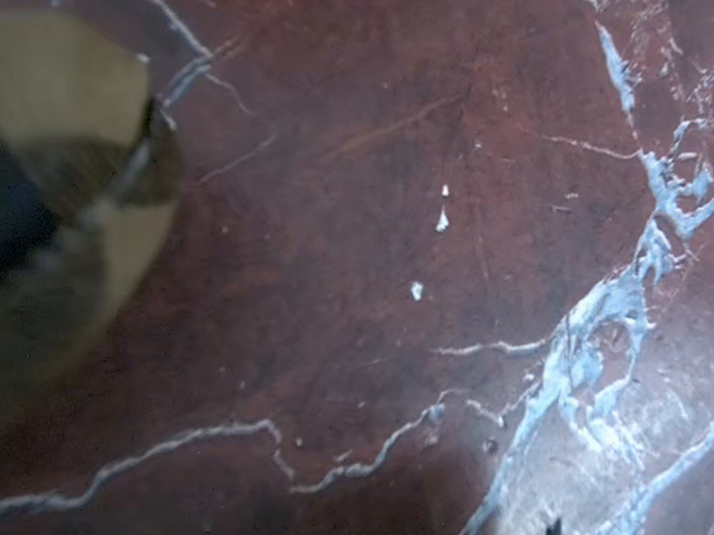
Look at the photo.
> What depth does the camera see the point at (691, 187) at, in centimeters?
12.3
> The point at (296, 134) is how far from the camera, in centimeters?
12.4
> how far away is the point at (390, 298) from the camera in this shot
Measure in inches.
4.7
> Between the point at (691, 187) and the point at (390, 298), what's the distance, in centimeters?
7.9
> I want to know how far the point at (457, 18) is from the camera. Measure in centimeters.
12.7
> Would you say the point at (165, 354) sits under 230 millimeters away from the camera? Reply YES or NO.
YES
